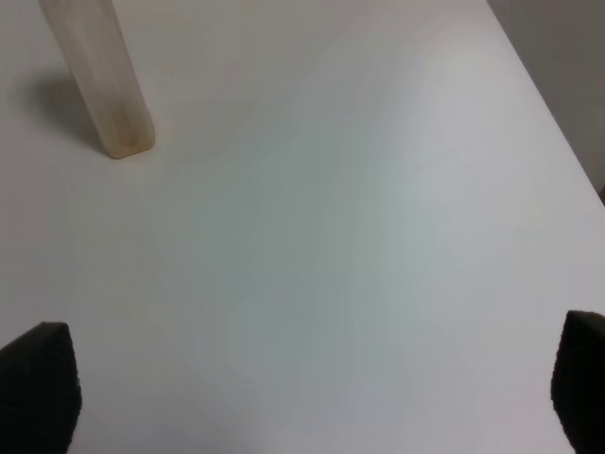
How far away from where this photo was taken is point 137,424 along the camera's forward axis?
32.9cm

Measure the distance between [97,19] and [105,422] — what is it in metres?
0.247

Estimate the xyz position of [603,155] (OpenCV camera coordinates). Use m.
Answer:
(0.574, -0.142, 1.090)

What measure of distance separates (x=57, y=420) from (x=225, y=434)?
9.11 inches

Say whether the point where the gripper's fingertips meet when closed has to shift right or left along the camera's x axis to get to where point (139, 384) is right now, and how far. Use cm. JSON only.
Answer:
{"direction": "left", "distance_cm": 10.1}

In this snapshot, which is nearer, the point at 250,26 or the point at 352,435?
the point at 352,435

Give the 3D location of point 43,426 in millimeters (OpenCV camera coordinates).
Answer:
(-46, 35, 104)

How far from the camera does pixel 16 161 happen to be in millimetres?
452

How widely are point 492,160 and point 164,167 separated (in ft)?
0.858

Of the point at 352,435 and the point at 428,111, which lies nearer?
the point at 352,435

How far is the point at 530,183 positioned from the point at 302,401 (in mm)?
246

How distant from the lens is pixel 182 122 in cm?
48.4

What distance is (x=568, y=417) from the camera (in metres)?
0.118

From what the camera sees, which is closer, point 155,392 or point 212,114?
point 155,392

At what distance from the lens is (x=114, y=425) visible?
32.9 cm

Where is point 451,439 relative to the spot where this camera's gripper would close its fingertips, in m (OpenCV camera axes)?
(0.081, 0.087, 0.205)

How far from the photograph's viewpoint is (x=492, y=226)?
416 millimetres

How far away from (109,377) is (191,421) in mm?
59

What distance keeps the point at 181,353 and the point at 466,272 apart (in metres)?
0.197

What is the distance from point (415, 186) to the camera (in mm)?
440

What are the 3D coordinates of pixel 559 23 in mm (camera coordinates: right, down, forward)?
(386, -310, 859)

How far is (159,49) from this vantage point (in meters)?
0.547

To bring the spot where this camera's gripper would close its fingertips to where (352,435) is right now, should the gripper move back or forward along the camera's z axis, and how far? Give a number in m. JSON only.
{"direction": "forward", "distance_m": 0.206}

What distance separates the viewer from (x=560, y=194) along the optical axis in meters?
0.434

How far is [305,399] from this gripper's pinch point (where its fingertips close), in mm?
229
